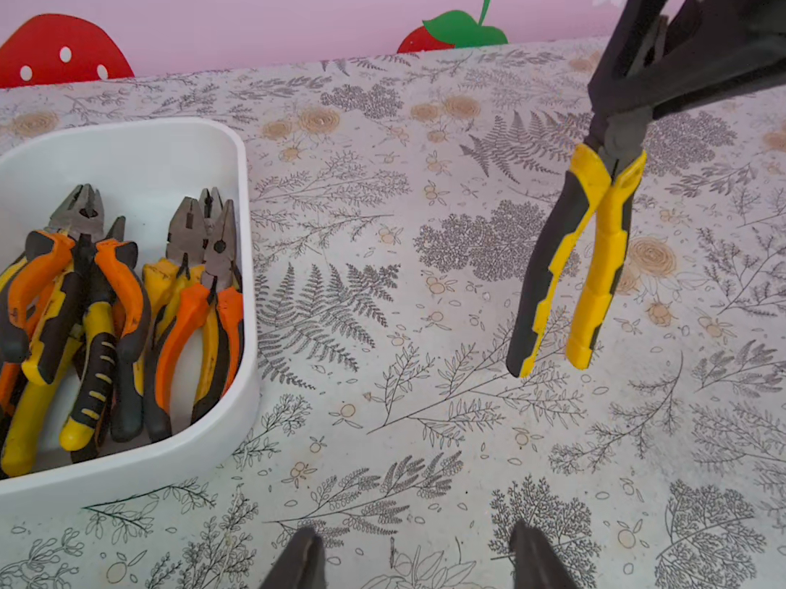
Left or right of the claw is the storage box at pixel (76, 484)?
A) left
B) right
A)
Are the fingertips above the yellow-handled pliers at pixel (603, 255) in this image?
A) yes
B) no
B)
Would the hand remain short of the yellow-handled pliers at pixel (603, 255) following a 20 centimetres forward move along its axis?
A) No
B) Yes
A)
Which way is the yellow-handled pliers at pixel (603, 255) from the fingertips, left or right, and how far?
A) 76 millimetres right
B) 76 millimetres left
A)
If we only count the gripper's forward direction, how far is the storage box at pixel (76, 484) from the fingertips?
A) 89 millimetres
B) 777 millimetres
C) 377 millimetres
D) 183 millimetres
A)
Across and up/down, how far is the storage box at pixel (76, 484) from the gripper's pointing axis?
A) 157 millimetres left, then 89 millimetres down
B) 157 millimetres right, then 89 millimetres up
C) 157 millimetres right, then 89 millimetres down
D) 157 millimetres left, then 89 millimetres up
A)
